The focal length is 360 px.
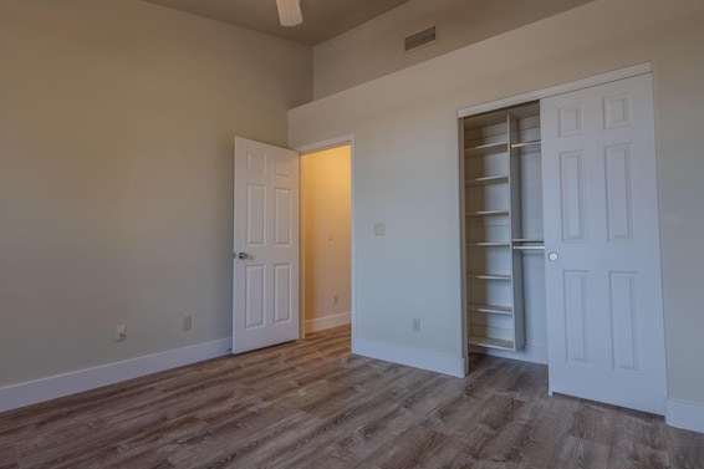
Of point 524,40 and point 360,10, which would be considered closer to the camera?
point 524,40

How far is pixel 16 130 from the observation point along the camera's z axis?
8.38ft

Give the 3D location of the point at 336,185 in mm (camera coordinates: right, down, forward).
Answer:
(-205, -639, 4858)

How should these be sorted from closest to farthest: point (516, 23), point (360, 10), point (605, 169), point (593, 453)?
point (593, 453) → point (605, 169) → point (516, 23) → point (360, 10)

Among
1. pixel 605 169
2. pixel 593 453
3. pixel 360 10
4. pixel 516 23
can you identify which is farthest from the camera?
pixel 360 10

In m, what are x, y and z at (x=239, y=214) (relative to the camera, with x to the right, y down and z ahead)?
(-1.11, -0.19, 3.59)

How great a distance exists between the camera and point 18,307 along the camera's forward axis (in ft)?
8.21

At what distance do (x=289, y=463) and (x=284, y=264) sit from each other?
238cm

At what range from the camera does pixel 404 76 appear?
327 centimetres

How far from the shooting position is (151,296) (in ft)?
10.3

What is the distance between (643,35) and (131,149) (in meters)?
3.72

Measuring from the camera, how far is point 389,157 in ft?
11.0

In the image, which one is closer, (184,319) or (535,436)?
(535,436)

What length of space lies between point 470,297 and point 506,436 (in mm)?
1769

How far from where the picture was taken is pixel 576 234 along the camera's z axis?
95.1 inches

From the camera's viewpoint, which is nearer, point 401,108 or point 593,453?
point 593,453

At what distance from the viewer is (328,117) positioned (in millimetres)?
3847

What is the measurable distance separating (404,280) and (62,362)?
2.71 m

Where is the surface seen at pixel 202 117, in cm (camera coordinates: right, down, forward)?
(-143, -111, 352)

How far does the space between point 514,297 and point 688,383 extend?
4.01 ft

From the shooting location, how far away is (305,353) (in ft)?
11.6

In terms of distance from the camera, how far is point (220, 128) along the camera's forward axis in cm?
366

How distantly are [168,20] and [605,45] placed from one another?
138 inches
